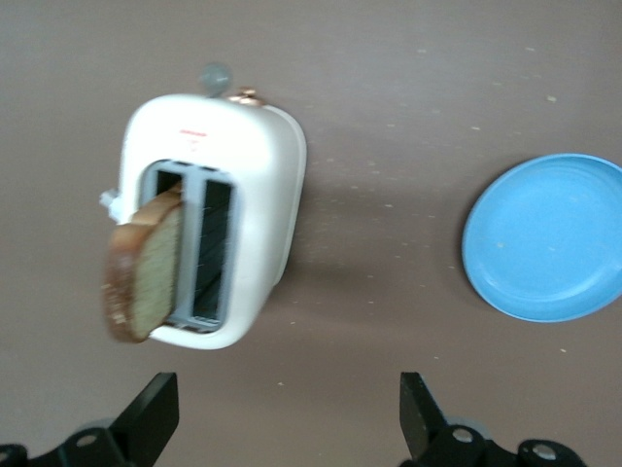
The approach depth from the fingertips to the slice at (143, 252) is about 10.0cm.
To grasp the slice at (143, 252), the jaws have to slide left.
The tool-frame vertical offset from the gripper line to the slice at (143, 252) comes out to 4.3cm up.
